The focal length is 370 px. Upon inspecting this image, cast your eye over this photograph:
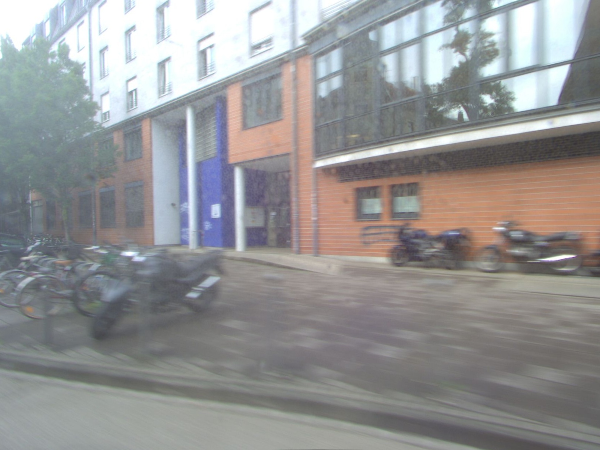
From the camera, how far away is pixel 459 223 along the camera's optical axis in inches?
383

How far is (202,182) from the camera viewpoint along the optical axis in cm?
1880

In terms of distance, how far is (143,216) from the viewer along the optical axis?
21.7 m

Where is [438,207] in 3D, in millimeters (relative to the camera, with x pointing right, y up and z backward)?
(3869, 462, -10109)

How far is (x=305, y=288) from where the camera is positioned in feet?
25.5

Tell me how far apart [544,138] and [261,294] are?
7345 mm

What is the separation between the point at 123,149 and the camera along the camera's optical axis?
75.0ft

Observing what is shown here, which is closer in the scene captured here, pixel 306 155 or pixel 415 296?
pixel 415 296

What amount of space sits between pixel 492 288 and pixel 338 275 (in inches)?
144

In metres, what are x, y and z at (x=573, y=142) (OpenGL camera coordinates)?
(6.20, 1.80, -8.11)

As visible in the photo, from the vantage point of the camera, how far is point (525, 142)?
29.0 feet

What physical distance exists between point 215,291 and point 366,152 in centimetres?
647

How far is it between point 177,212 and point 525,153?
18.1m

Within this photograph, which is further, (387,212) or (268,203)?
(268,203)

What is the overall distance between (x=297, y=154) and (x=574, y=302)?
9739 mm

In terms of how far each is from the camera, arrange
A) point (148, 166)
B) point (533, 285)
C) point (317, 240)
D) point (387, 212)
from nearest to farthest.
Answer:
point (533, 285)
point (387, 212)
point (317, 240)
point (148, 166)

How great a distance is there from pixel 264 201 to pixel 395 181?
8.92 m

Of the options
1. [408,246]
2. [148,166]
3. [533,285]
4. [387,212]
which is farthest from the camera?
[148,166]

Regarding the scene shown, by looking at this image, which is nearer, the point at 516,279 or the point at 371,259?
the point at 516,279

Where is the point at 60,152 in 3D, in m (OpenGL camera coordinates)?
(-10.81, 3.16, -17.23)

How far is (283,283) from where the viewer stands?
846 centimetres

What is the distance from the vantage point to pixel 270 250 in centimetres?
1583

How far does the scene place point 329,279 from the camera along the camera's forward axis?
880 cm
